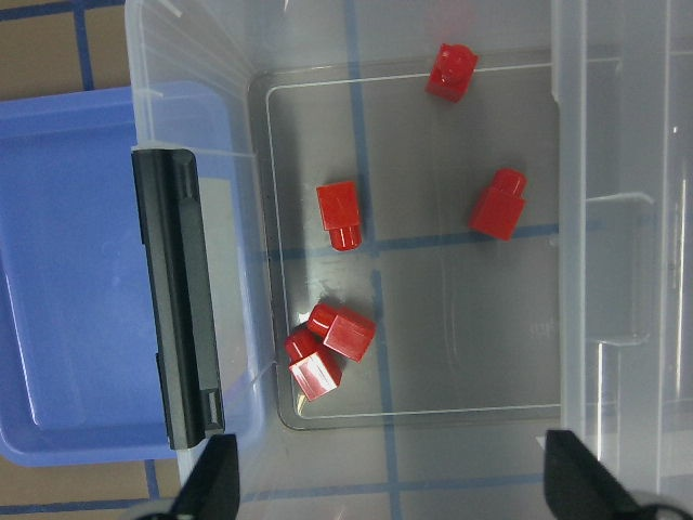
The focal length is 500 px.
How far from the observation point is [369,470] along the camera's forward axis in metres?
0.476

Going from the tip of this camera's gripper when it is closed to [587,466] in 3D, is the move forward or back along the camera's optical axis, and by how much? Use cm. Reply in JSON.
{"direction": "back", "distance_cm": 3.8}

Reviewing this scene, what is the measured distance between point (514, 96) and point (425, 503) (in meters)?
0.378

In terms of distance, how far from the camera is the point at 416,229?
443mm

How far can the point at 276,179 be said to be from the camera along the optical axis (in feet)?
1.459

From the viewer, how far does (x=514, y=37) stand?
41.0 cm

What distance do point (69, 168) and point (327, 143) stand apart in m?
0.234

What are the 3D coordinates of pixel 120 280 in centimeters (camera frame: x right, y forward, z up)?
(-21.1, 46.4, -1.7)

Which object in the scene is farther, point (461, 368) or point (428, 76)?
point (461, 368)

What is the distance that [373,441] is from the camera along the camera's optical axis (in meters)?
0.472

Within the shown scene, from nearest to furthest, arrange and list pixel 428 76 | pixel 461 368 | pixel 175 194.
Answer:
pixel 175 194 < pixel 428 76 < pixel 461 368

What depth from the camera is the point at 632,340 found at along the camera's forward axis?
447 millimetres

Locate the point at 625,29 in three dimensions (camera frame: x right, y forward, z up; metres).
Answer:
(0.226, 0.410, 0.190)

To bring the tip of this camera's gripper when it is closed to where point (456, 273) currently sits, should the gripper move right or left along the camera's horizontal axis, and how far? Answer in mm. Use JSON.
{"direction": "right", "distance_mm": 83}

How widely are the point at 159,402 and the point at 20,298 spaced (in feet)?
0.534

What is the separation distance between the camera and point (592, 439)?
1.511 ft

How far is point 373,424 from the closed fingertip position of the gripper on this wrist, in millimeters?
323

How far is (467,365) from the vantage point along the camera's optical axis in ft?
1.500

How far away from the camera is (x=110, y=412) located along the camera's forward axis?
48.2 centimetres

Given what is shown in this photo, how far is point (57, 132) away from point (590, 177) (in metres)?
0.469

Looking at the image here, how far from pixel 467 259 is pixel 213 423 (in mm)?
253

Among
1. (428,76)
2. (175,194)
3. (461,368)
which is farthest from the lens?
(461,368)

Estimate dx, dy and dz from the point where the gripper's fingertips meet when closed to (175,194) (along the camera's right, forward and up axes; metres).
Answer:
(-0.112, 0.129, 0.096)

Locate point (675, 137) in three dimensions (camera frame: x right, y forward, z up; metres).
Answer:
(0.274, 0.421, 0.105)

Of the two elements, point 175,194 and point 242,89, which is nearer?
point 175,194

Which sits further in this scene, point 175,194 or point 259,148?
point 259,148
